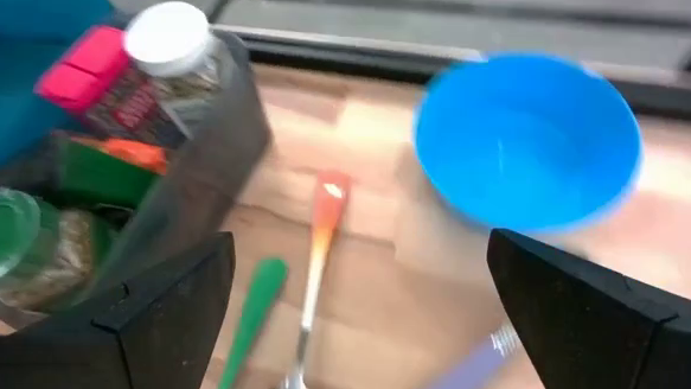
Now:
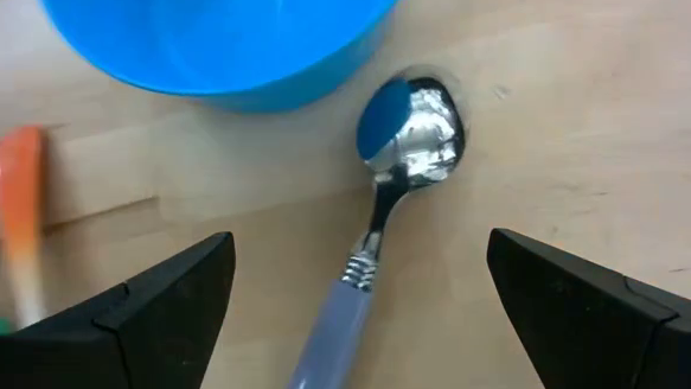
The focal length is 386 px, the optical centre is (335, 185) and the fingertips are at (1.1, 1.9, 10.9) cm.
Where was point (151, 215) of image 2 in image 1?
[389, 253]
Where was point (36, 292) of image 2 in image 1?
[319, 266]
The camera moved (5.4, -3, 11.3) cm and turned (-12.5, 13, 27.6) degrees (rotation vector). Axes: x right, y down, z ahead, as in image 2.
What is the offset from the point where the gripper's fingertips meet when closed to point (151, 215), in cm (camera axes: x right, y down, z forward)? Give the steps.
Same point in image 1: (389, 253)
Lens distortion: small
Without the rotation = (389, 253) rotated by (12.5, -13, -27.6) degrees = (309, 159)
Disparity in x = 309 - 151 = 158 px
Pixels from centre = 309 - 335 = -26 px
Depth = (focal length × move right - pixels from centre × move ahead) / disparity = (386 × 5.4 - (-26) × 11.3) / 158 = (2084.4 - (-293.8)) / 158 = 2378.2 / 158 = 15.1 cm
Right of the camera = (x - centre x) × depth / focal length = (151 - 335) × 15.1 / 386 = -7.2 cm
Down from the camera = (y - centre y) × depth / focal length = (215 - 185) × 15.1 / 386 = 1.2 cm
From the fingertips = (right, down, depth) - fingertips = (-7.2, 1.2, 15.1) - (1.1, 1.9, 10.9) = (-8.3, -0.7, 4.2) cm
Between the fingers? no
